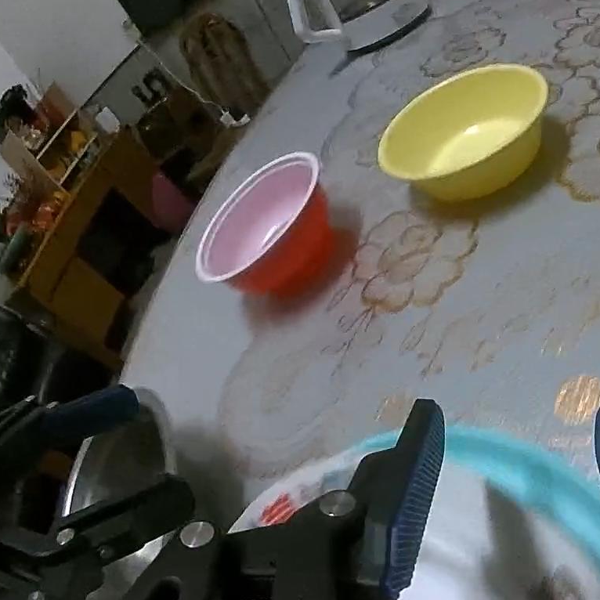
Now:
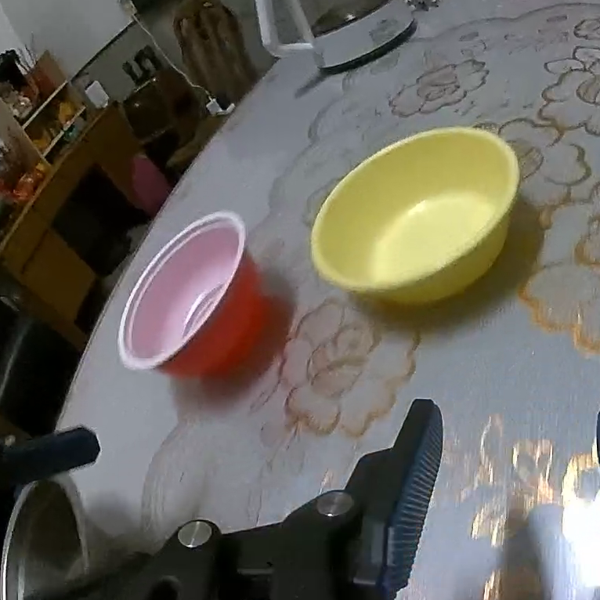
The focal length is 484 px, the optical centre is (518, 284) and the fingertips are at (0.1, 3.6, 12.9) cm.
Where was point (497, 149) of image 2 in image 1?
[528, 75]
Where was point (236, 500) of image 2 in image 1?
[318, 380]
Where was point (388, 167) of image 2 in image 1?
[437, 100]
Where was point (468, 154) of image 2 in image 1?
[502, 85]
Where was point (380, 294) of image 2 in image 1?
[441, 193]
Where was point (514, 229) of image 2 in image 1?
[546, 139]
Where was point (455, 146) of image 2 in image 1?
[491, 80]
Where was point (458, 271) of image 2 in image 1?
[507, 161]
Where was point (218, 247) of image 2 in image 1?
[290, 182]
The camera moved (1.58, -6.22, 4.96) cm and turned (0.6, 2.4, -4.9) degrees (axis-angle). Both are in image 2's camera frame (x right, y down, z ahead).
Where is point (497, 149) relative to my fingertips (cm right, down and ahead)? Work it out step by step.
Match in image 1: (528, 75)
Lens distortion: too large to triangulate
Depth ≈ 24.6 cm
Right of the camera ≈ -1.1 cm
Down from the camera ≈ -7.1 cm
Offset = (right, down, depth) − fingertips = (-1.1, -7.1, 24.6) − (0.1, 3.6, 12.9) = (-1.2, -10.7, 11.7) cm
Between the fingers? no
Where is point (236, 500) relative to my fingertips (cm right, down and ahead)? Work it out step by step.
Match in image 1: (318, 380)
Lens distortion: too large to triangulate
Depth ≈ 20.0 cm
Right of the camera ≈ -14.5 cm
Down from the camera ≈ 11.1 cm
Offset = (right, down, depth) − fingertips = (-14.5, 11.1, 20.0) − (0.1, 3.6, 12.9) = (-14.6, 7.5, 7.1) cm
Between the fingers? no
